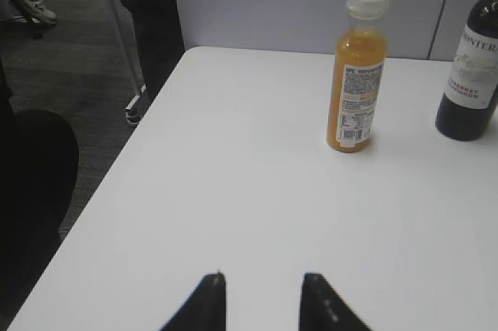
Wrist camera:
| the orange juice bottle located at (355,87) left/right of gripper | Right. |
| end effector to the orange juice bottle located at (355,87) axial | 36.0 cm. |
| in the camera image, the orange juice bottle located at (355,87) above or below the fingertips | Above. |
